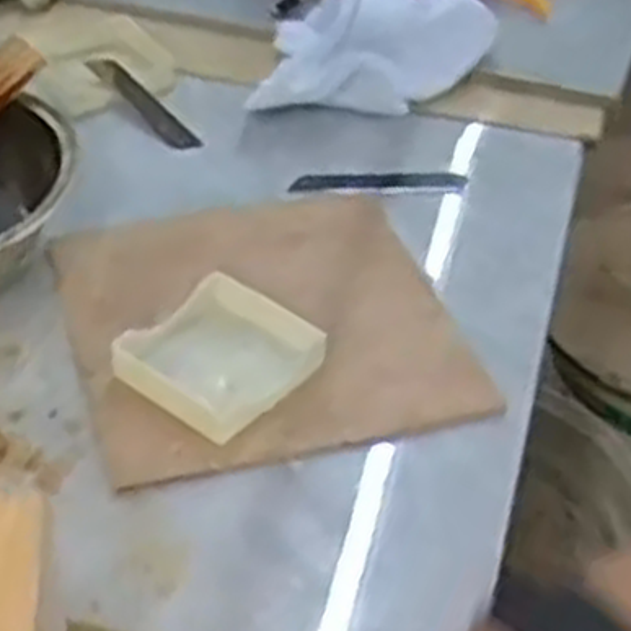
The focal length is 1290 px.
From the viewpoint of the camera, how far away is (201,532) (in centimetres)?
53.1

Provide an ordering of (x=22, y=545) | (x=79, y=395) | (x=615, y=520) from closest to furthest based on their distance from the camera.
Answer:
(x=22, y=545)
(x=79, y=395)
(x=615, y=520)

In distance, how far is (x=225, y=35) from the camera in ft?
2.807

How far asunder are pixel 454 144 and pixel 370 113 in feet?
0.177

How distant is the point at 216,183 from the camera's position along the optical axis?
73.0cm

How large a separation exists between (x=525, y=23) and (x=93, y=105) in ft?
0.988

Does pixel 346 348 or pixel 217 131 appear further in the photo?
pixel 217 131

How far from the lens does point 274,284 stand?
66.9 centimetres

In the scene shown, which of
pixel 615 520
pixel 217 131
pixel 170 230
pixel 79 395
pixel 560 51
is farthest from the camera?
pixel 615 520

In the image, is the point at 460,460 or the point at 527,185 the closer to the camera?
the point at 460,460

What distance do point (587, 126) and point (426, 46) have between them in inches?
4.39

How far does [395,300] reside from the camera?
2.161ft

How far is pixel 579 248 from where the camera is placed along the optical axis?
1.425m

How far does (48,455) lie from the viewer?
56.4 cm

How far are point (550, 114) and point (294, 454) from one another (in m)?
0.338

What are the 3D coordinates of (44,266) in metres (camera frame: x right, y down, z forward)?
(-0.139, -0.025, 0.656)

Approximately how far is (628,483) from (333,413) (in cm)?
76.7

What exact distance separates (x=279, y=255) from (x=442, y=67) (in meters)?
0.190

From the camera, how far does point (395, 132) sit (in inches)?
30.52

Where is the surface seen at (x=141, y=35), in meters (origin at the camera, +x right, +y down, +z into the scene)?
(-0.114, -0.183, 0.832)

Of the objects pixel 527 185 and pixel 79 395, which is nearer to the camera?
pixel 79 395

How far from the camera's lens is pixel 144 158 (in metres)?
0.752

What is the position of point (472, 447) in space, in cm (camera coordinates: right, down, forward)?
(6.8, 5.7, 57.2)
